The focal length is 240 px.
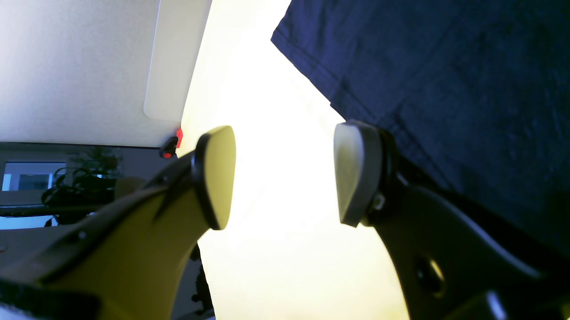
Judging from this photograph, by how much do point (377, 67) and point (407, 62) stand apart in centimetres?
2.6

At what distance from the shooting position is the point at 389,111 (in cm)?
19.4

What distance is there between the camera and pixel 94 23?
571mm

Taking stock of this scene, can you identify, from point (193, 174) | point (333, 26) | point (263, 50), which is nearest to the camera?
point (193, 174)

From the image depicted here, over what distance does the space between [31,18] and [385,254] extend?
2.759ft

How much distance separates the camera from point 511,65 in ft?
0.431

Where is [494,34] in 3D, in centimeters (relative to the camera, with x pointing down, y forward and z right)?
(-7.4, 13.8, 11.8)

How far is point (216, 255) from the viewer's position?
566 mm

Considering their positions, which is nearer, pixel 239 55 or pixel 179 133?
pixel 239 55

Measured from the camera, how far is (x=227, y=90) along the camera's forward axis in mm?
490

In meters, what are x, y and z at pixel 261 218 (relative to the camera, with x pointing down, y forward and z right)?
(0.087, 0.379, -0.044)

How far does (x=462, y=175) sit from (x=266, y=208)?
0.868 feet

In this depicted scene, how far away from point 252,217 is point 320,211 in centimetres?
17.2

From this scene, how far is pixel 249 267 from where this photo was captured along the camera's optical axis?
418 millimetres

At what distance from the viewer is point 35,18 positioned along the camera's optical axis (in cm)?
52.9

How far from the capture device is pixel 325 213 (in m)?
0.261

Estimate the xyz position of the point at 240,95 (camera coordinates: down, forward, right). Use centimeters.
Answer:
(-12.1, 43.7, -8.9)

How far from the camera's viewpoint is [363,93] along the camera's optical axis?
215 millimetres

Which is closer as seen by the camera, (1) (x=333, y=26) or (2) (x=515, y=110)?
(2) (x=515, y=110)

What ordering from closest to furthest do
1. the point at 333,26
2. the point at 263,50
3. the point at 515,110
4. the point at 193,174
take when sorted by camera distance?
the point at 193,174 < the point at 515,110 < the point at 333,26 < the point at 263,50

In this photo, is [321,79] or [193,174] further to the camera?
[321,79]

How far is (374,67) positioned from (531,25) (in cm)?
9.8

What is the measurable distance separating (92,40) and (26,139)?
1.449ft
